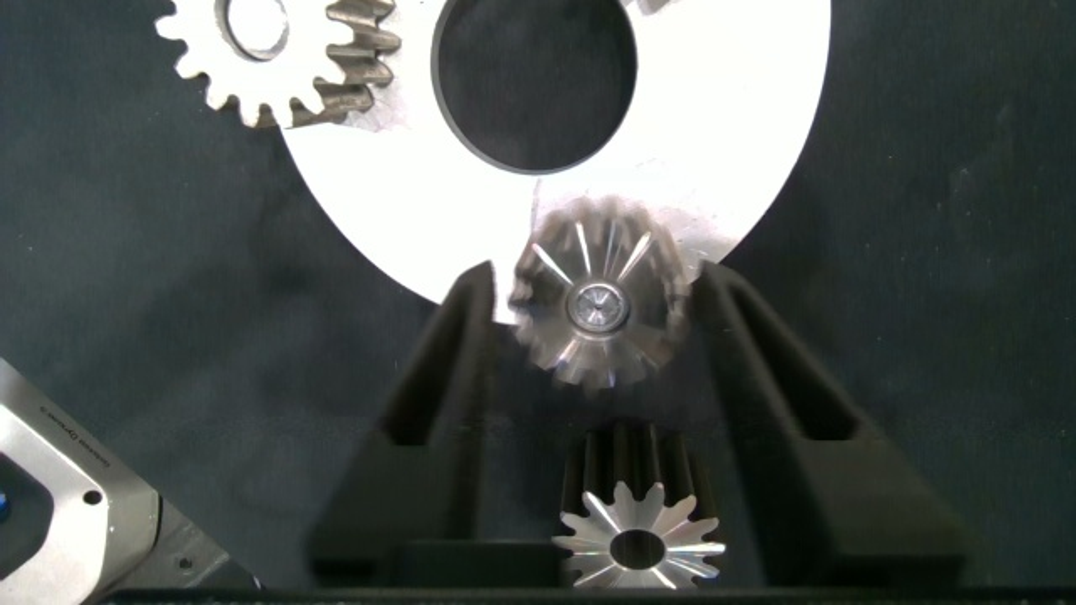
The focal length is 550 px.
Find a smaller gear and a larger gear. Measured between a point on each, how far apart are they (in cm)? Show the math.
Smaller gear: pixel (599, 294), depth ≈ 11.6 cm
Larger gear: pixel (296, 81), depth ≈ 11.6 cm
Gap across the image ≈ 7.9 cm
Depth gap = 11.6 − 11.6 = 0.0 cm
Total distance = √(gap across the image² + depth gap²) = √(7.9² + 0.0²) = 7.9 cm
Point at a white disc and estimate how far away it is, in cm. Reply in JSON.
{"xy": [434, 210], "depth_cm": 14.8}
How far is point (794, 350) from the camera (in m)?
0.091
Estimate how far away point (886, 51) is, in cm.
12.7
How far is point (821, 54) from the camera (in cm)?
12.4
